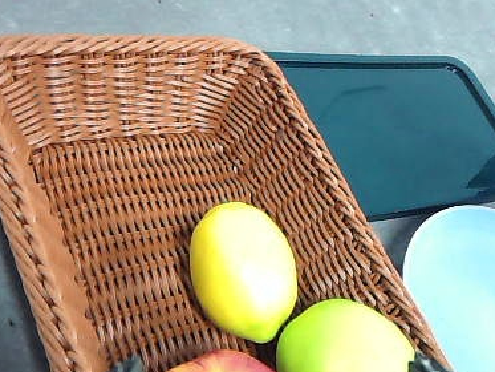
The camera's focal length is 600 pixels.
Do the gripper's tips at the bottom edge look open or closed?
They look open.
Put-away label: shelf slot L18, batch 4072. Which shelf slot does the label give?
The label gives shelf slot L18.
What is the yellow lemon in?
The lemon is in the brown woven basket.
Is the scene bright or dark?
Bright
Does the lemon near (243,270) fit in 3 inches of space side to side?
yep
